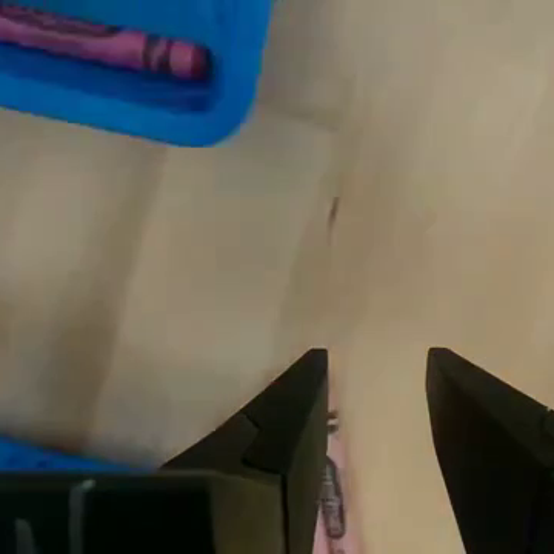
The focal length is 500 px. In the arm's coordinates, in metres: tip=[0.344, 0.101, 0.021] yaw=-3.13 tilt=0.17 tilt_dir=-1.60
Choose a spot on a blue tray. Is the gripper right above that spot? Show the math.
Blue tray: at (151, 106)
Going straight down, the gripper lands at: (373, 323)
Error right in the image ≈ -0.038 m
Error up in the image ≈ 0.049 m
Image right, in the arm's axes = (cos(yaw), sin(yaw)) = (cos(-3.13), sin(-3.13)) = (-1.000, -0.012)
Image up, in the arm's axes = (-sin(yaw), cos(yaw)) = (0.012, -1.000)
Move = error right × image right + error up × image up = -0.038 × (-1.000, -0.012) + 0.049 × (0.012, -1.000) = (0.039, -0.049) m
Goal = tip + move = (0.344, 0.101) + (0.039, -0.049) = (0.383, 0.052) m
Distance to move = √(0.039² + (-0.049)²) = 0.063 m
Lined up (within 0.02 m)? 0.063 ≥ 0.02, so no
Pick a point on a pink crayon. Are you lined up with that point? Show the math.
Pink crayon: at (128, 48)
Going straight down, the gripper lands at: (373, 323)
Error right in the image ≈ -0.058 m
Error up in the image ≈ 0.070 m
Image right, in the arm's axes = (cos(yaw), sin(yaw)) = (cos(-3.13), sin(-3.13)) = (-1.000, -0.012)
Image up, in the arm's axes = (-sin(yaw), cos(yaw)) = (0.012, -1.000)
Move = error right × image right + error up × image up = -0.058 × (-1.000, -0.012) + 0.070 × (0.012, -1.000) = (0.059, -0.069) m
Goal = tip + move = (0.344, 0.101) + (0.059, -0.069) = (0.403, 0.032) m
Distance to move = √(0.059² + (-0.069)²) = 0.091 m
Lined up (within 0.02 m)? 0.091 ≥ 0.02, so no
